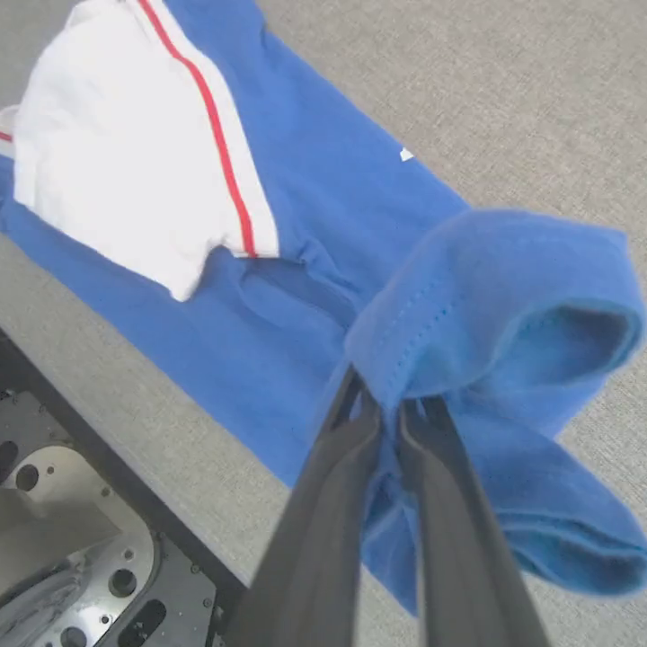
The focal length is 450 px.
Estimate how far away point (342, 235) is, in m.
0.209
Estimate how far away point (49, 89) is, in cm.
21.5
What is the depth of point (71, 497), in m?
0.445
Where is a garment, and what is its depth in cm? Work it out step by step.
Position in the image: (244, 320)
Edge pixels: (254, 451), (430, 173)
Apparent size = √((430 − 254)² + (451 − 173)²) = 329 px
Real size ≈ 15.8 cm
Distance = focal length × real size ÷ apparent size = 450 × 15.8 ÷ 329 = 21.6 cm
